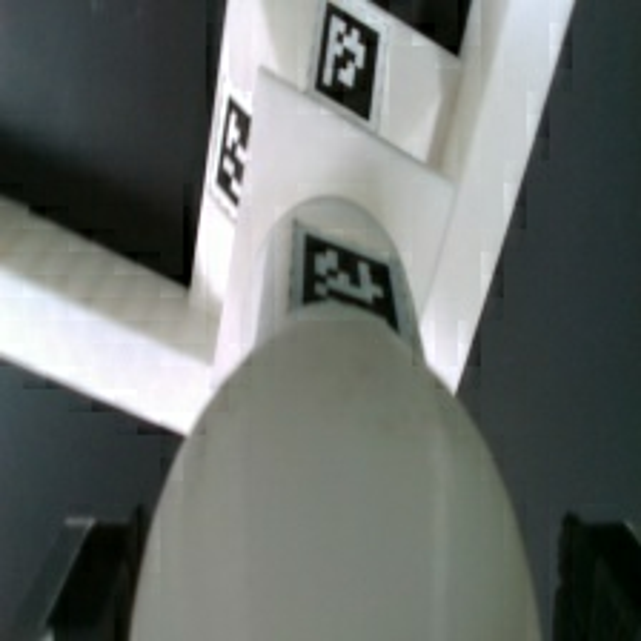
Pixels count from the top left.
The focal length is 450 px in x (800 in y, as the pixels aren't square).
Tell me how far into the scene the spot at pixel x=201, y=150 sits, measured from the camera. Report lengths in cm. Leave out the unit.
17.9
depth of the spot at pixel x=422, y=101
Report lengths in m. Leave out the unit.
0.164
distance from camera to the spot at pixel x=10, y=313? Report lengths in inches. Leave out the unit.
6.2
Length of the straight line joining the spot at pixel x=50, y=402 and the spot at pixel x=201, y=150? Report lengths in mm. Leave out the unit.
98
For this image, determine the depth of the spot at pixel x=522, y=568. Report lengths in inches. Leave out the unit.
2.6
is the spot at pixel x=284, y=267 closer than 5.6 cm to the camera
No.
